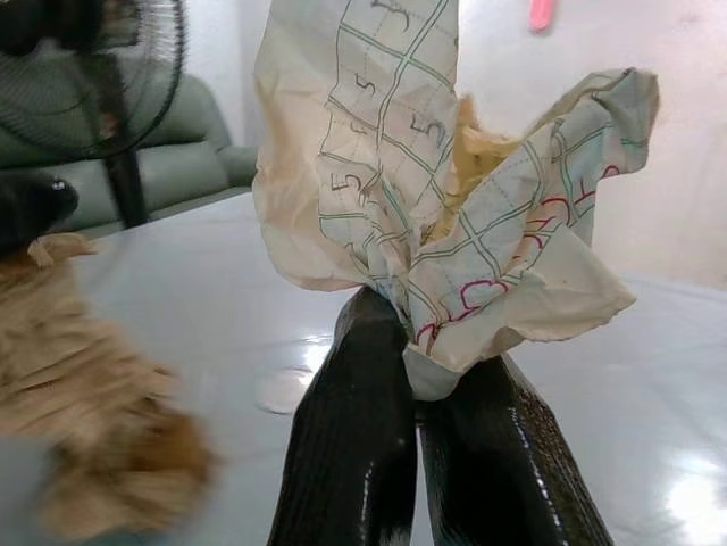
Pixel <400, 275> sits 3.2 inches from the camera.
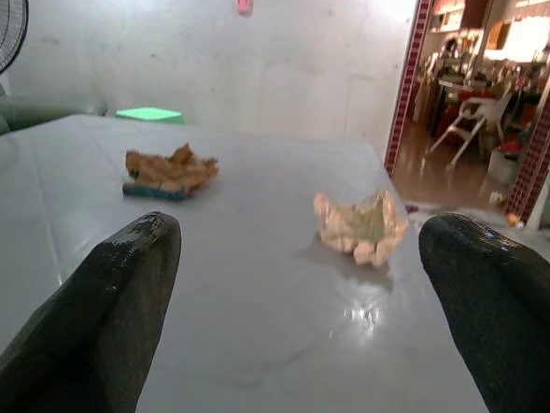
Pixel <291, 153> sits 32.2 inches from the camera.
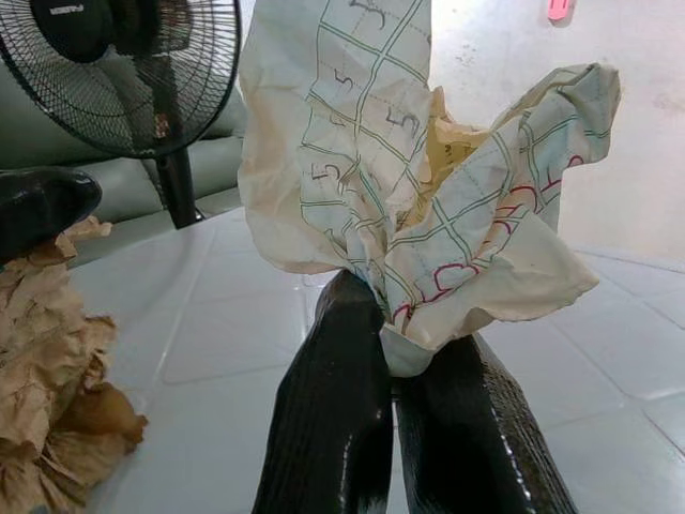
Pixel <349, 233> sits 3.8 inches from the camera.
